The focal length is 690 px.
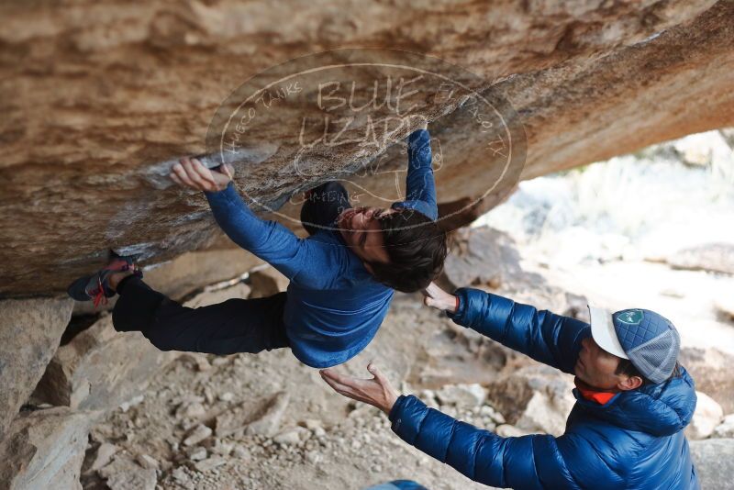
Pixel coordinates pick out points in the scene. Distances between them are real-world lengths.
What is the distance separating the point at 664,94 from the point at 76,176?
9.29 ft

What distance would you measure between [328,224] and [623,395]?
1.14 m

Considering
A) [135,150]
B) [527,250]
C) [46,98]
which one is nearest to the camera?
[46,98]

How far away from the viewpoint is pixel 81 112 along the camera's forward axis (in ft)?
4.89

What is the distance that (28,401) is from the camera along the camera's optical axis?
3.48 metres

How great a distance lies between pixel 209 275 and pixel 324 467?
1.44 m

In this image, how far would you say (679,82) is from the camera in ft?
10.8

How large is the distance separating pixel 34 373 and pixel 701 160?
37.0 feet

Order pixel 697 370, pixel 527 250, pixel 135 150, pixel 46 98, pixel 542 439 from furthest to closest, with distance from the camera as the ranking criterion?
pixel 527 250 > pixel 697 370 > pixel 542 439 > pixel 135 150 > pixel 46 98

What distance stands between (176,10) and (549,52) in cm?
109

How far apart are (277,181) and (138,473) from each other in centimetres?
182

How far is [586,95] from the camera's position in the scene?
3217 mm

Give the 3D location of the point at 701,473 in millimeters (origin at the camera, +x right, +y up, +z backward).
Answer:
(1732, -1185, -3572)

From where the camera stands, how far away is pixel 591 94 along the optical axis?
3.21m

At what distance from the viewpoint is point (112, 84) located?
4.68 ft

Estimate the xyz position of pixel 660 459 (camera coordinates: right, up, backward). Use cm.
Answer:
(96, -70, -227)

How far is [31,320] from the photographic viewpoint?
9.99ft

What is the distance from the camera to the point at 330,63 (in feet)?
5.34

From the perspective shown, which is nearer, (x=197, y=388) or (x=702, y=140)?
(x=197, y=388)

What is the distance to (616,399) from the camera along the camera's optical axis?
7.32 ft

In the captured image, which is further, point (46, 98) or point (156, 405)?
point (156, 405)

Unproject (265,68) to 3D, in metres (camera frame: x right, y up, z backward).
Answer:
(-0.23, 0.40, -1.55)

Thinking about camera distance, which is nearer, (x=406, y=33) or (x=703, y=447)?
(x=406, y=33)
